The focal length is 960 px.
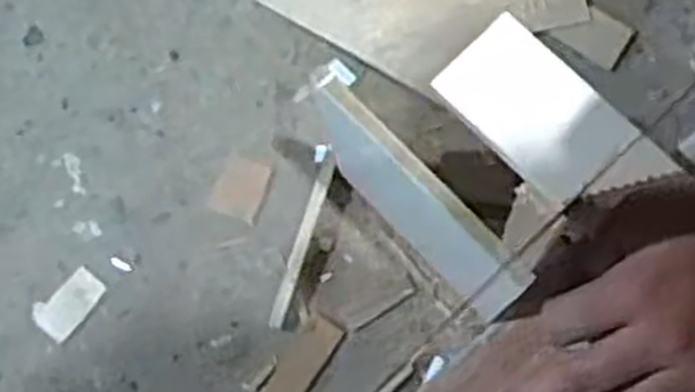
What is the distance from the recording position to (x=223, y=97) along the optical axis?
128.4 centimetres

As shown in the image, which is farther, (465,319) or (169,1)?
(169,1)

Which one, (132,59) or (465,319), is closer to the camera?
(465,319)

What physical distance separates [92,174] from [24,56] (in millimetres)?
198

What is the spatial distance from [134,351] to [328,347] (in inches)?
9.50

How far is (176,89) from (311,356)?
394 millimetres

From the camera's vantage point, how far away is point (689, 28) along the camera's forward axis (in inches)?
49.54

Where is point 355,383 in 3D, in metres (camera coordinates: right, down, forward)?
(0.010, 0.228, 1.176)

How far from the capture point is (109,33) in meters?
1.316

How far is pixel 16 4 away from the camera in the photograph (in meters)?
1.330

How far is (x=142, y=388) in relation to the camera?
1.210 metres

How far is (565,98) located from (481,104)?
0.042 meters

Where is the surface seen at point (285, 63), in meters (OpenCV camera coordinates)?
(-0.082, -0.177, 1.285)

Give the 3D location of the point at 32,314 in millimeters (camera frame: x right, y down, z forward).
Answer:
(-389, 146, 1231)

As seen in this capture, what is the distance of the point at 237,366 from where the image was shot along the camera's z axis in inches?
47.44

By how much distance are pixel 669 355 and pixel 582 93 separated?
0.450 feet

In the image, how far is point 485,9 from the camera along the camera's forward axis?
51.03 inches

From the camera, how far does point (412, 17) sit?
4.214 ft

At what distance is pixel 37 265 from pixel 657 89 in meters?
0.826

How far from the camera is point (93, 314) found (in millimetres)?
1229
